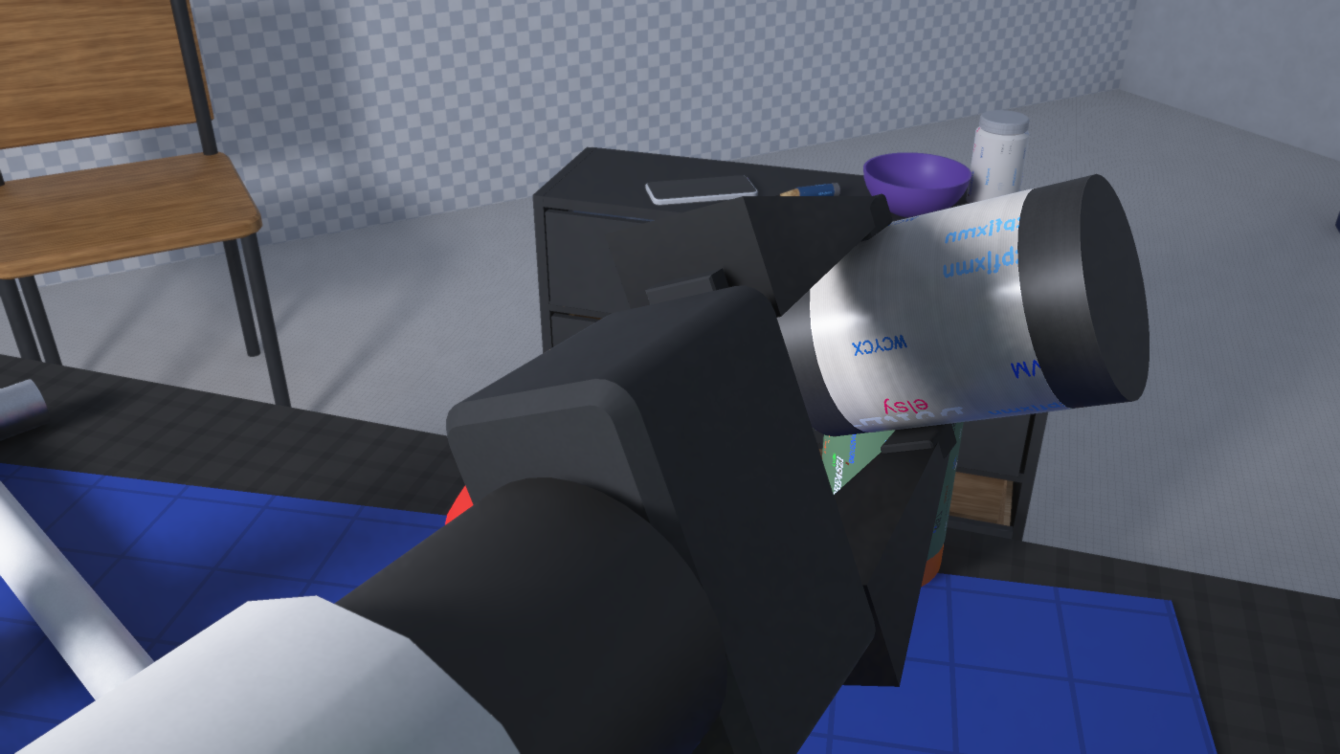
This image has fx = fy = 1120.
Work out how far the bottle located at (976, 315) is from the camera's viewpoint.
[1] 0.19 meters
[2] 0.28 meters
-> 2
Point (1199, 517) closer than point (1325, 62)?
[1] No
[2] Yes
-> 2
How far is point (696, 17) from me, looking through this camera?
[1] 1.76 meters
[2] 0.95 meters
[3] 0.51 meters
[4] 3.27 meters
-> 4
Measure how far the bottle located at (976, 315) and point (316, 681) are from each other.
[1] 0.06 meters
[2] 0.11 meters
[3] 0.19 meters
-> 3
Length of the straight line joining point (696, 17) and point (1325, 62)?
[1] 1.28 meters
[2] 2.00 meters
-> 2
